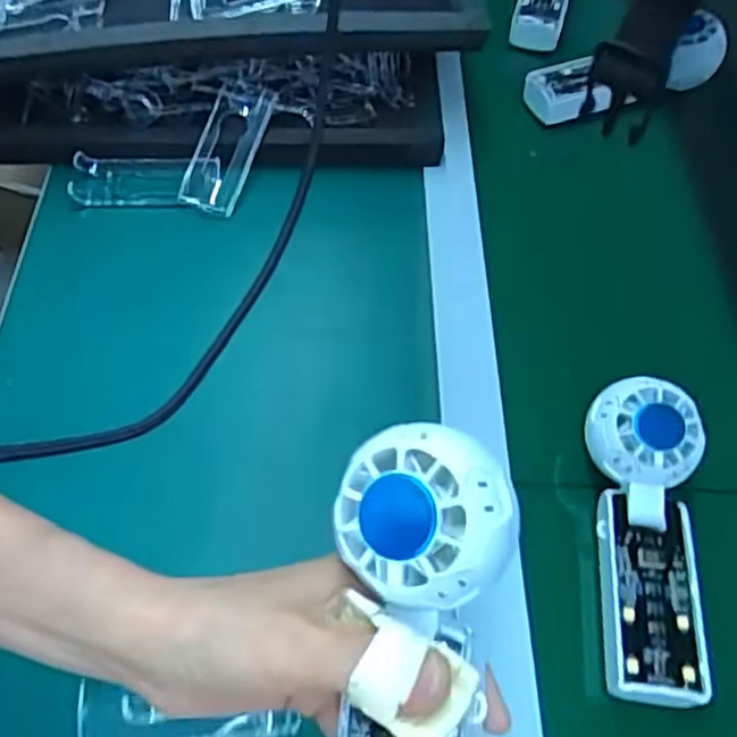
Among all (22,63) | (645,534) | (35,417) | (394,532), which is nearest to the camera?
(394,532)

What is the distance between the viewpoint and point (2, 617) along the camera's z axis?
0.876 feet

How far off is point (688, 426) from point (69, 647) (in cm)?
33.2

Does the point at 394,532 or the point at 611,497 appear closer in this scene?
the point at 394,532

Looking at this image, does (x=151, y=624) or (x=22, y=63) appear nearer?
(x=151, y=624)

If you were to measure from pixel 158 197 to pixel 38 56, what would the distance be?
12.8cm

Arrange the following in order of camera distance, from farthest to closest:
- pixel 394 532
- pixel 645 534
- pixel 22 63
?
pixel 22 63 > pixel 645 534 > pixel 394 532

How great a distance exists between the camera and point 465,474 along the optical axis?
24.3 cm

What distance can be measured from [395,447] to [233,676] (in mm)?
93

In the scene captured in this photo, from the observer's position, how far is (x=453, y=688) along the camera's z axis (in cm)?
23.2

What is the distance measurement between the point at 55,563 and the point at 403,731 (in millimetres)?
133

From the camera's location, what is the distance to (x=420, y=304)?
59.8cm

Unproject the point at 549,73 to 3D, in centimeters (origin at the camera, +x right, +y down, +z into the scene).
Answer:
(15.0, -24.6, 61.6)

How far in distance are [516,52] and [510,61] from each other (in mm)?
11

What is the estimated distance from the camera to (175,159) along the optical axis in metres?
0.564

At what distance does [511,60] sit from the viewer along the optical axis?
0.695 m

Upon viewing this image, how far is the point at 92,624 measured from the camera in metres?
0.258

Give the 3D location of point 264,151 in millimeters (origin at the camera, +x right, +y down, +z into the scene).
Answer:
(-81, -168, 564)

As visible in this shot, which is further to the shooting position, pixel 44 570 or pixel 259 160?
pixel 259 160

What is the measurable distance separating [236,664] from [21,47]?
1.545 ft

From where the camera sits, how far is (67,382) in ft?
1.957

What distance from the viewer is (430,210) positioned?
584 mm

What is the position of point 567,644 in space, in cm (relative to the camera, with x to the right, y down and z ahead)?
(12.0, 16.6, 46.0)
